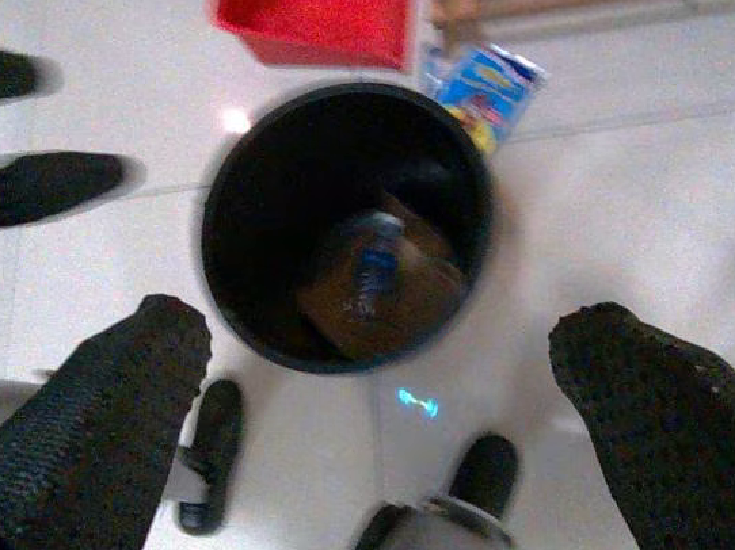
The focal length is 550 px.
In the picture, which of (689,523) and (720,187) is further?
(720,187)

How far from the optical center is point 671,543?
7.6 centimetres

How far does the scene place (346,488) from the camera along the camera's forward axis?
0.659 meters

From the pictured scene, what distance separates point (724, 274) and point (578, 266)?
156 mm

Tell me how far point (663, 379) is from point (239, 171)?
0.478 m

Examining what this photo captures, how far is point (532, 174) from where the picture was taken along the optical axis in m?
0.691

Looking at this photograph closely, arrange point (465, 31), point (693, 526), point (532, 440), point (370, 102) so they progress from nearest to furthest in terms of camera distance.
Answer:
1. point (693, 526)
2. point (370, 102)
3. point (532, 440)
4. point (465, 31)

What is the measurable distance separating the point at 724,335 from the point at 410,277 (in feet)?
1.165

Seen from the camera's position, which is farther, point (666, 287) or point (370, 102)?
point (666, 287)

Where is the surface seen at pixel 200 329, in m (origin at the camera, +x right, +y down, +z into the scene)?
(-0.032, 0.011, 0.103)

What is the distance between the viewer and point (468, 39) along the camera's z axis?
0.747 metres

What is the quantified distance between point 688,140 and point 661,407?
2.295 feet

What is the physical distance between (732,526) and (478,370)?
600 mm

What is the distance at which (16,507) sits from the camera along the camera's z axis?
0.181 feet

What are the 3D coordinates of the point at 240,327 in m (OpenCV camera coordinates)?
(-0.114, 0.047, 0.482)

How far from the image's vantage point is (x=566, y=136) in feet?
2.270

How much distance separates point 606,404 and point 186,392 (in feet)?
0.231

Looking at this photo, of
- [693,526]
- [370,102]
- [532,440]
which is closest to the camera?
[693,526]

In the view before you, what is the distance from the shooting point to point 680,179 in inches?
25.77

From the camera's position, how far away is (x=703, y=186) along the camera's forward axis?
64.8 cm

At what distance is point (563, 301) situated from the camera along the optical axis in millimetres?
650

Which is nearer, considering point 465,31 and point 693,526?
point 693,526

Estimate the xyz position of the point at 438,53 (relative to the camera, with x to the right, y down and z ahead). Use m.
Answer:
(0.097, -0.305, 0.750)
